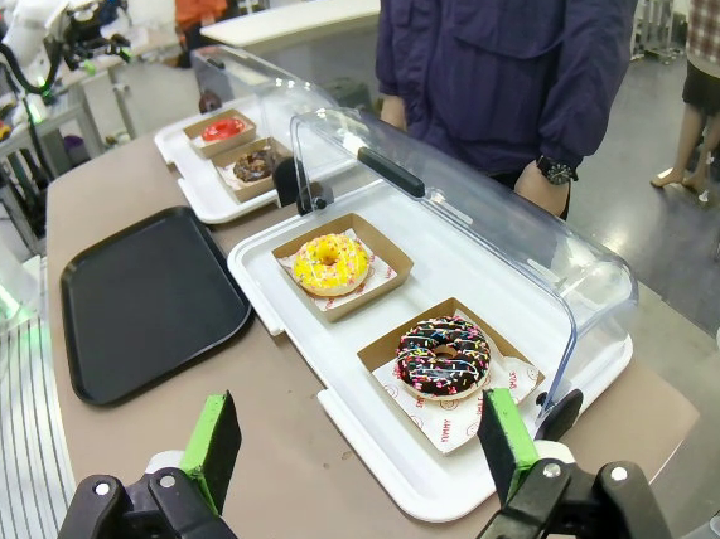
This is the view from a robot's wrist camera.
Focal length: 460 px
If the photo were read like a map with north at the top, which of the yellow donut seen at x=332, y=263 or the dark sprinkled donut seen at x=447, y=373 would be further north?
Answer: the yellow donut
Horizontally speaking, is the yellow donut seen at x=332, y=263 between the dark sprinkled donut seen at x=447, y=373 and the right edge of the image?
Answer: no
If I put my fingers on the right side of the dark sprinkled donut seen at x=447, y=373, from the camera's view, are they between the dark sprinkled donut seen at x=447, y=373 and the yellow donut seen at x=332, y=263?
Answer: no
